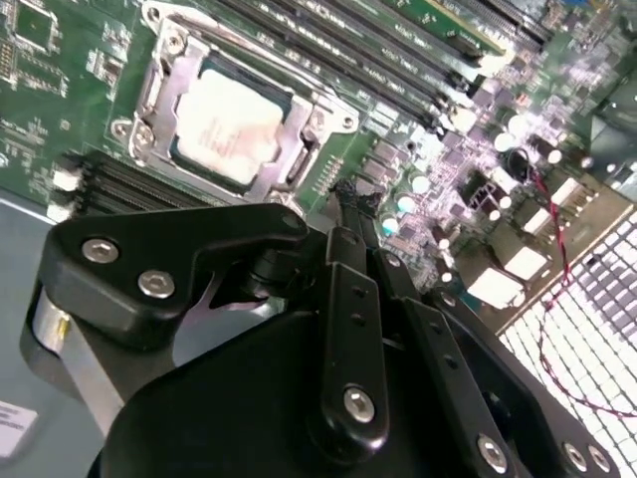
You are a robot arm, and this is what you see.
How far off is pixel (489, 275) from whoever took this picture? Answer in cm. No need to be exact. Just the number.
19
I'm wondering how far the socket at (150, 129) is from pixel (351, 171). Answer in cm. No need to be exact. Just the number.
10
In this picture, how far from the camera is the chip at (226, 124)? Answer in cm. No need to be exact. Just the number.
18
Give the depth of the socket at (150, 129) relative to the camera. Answer in cm. No need to be exact. Just the number.
18
Is the gap between the camera and pixel (280, 40) smaller than 30cm? Answer yes or no.
yes
From where the camera is, is pixel (522, 366) the more distant one compared to pixel (528, 346)? Answer yes or no.
no
Is pixel (134, 35) more than 9.2cm from where the picture was taken? Answer yes or no.
yes
How far apart are the chip at (226, 124) and pixel (280, 40) in real space, point to point? Answer in cm. No need to be exact. Just the number.
4
